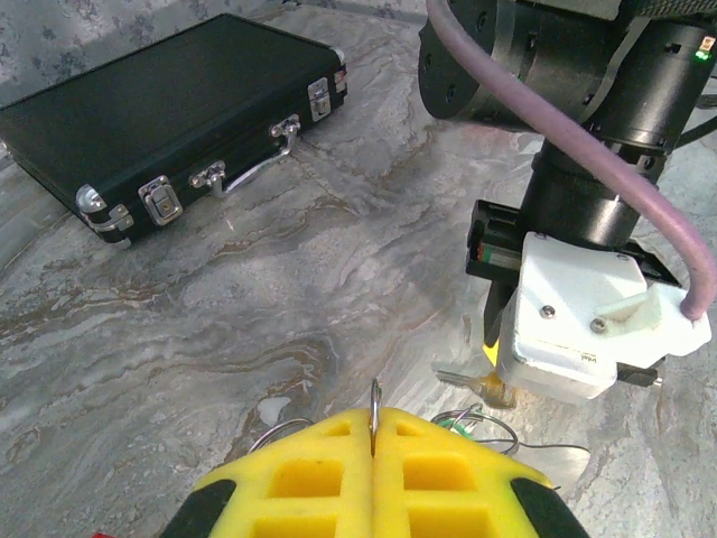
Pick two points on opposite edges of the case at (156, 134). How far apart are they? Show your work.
True size ≈ 30.1 cm
Opposite edges: (45, 185), (340, 52)
Size in pixels = √((340 - 45)² + (185 - 52)²) = 324 px
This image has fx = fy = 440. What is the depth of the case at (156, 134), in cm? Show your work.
Depth = focal length × true size / size in pixels = 440 × 30.1 / 324 = 40.9 cm
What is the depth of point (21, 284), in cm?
36.4
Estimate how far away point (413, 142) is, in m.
0.467
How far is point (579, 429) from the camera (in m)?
0.274
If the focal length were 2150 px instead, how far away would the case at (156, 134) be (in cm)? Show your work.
Depth = focal length × true size / size in pixels = 2150 × 30.1 / 324 = 199.7 cm
